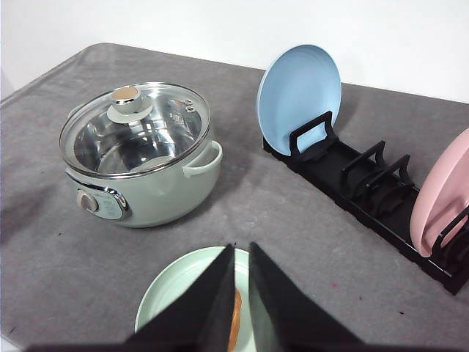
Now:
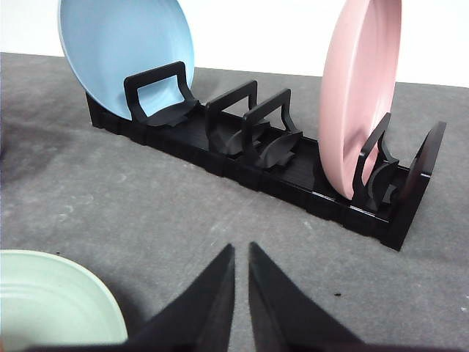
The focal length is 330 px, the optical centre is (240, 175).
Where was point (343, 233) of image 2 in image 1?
[419, 274]
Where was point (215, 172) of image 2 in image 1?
[341, 206]
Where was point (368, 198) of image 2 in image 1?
[442, 257]
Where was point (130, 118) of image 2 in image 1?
[289, 154]
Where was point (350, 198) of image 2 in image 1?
[427, 256]
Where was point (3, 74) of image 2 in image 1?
[202, 87]
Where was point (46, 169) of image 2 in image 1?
[240, 186]
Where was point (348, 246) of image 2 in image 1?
[419, 284]
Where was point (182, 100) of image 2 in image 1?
[326, 135]
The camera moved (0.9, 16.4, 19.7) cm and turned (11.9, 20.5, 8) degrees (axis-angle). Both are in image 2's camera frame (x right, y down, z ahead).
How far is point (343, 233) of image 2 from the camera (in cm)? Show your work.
Match in image 1: (419, 274)
Lens distortion: small
With the camera's turn undone = (419, 274) rotated by (-11.9, -20.5, -8) degrees = (309, 319)
Disparity in y = 319 - 233 = 86 px
Pixels from centre = 319 - 175 = 144 px
Depth = (focal length * move down - pixels from centre * move ahead) / disparity = (330 * 16.4 - 144 * 19.7) / 86 = (5412 - 2836.8) / 86 = 2575.2 / 86 = 29.9 cm
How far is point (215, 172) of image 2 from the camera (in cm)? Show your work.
Match in image 1: (341, 206)
Lens distortion: small
With the camera's turn undone = (341, 206) rotated by (-11.9, -20.5, -8) degrees = (229, 269)
Disparity in y = 269 - 172 = 97 px
Pixels from centre = 269 - 175 = 94 px
Depth = (focal length * move down - pixels from centre * move ahead) / disparity = (330 * 16.4 - 94 * 19.7) / 97 = (5412 - 1851.8) / 97 = 3560.2 / 97 = 36.7 cm
